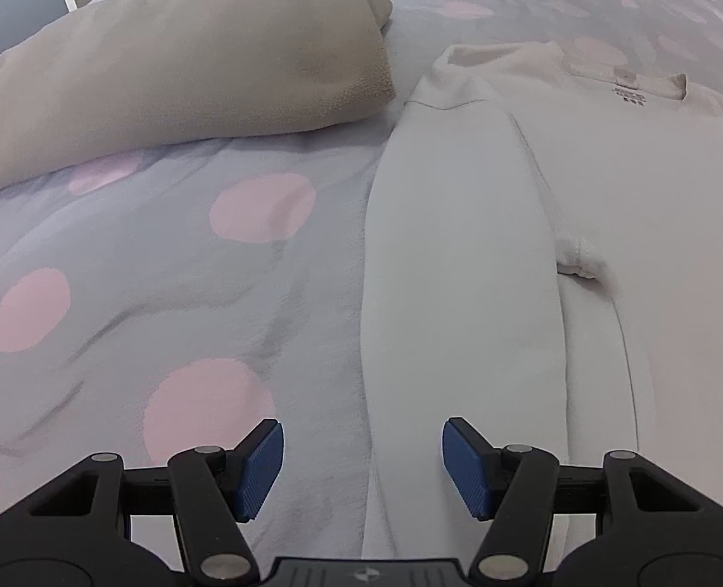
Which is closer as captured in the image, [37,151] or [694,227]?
[694,227]

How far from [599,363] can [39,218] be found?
429mm

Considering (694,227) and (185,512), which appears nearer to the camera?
(185,512)

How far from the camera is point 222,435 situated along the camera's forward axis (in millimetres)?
226

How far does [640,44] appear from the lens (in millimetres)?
484

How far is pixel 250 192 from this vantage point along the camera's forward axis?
0.318 m

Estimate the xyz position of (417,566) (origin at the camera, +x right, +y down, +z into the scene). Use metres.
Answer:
(0.008, 0.039, 0.059)

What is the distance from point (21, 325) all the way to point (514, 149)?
0.372m

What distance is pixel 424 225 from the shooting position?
0.928 ft

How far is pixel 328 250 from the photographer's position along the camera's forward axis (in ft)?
0.941

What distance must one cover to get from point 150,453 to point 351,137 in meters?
0.259

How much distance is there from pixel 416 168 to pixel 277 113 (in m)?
0.110

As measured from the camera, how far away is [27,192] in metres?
0.350

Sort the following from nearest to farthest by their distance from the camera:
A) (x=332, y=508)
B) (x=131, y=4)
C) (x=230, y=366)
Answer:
(x=332, y=508), (x=230, y=366), (x=131, y=4)

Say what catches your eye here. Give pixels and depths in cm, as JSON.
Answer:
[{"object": "beige folded cloth", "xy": [161, 83], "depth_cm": 32.4}, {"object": "white sweatshirt", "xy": [649, 223], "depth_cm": 29.4}]

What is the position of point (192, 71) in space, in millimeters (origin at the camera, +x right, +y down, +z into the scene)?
(-133, -176, 325)

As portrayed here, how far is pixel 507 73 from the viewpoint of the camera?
0.407 m

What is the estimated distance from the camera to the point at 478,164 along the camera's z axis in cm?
30.6
